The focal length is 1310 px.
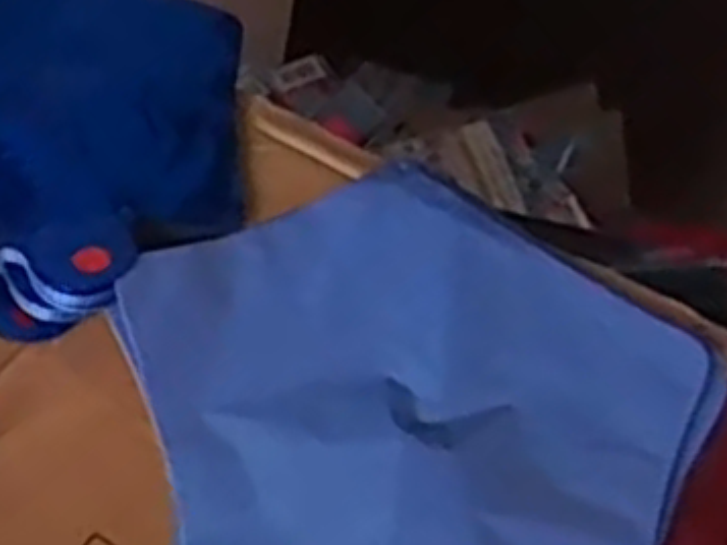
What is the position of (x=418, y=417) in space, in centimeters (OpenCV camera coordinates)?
(2.2, 5.9, 53.7)

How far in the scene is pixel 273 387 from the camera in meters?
0.53

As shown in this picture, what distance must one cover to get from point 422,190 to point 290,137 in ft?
0.24

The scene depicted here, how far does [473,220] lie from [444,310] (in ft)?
0.19

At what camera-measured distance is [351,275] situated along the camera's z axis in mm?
575

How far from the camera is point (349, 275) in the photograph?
57.6 centimetres

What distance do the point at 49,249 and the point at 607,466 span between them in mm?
247

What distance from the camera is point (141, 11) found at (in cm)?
67.7

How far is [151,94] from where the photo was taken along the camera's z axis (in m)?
0.62

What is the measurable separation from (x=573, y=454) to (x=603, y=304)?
0.09 metres

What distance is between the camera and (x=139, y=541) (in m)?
0.48

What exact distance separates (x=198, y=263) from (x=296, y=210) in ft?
0.21

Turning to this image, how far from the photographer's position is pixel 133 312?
0.53m

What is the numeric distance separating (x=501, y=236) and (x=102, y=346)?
19.1 centimetres

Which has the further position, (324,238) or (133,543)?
(324,238)

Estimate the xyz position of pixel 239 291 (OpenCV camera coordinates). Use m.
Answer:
(-0.053, 0.008, 0.558)

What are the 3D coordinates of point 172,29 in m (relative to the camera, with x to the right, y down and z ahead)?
(-0.096, -0.122, 0.663)

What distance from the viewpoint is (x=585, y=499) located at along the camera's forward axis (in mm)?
530

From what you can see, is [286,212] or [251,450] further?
[286,212]

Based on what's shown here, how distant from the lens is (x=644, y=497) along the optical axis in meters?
0.54
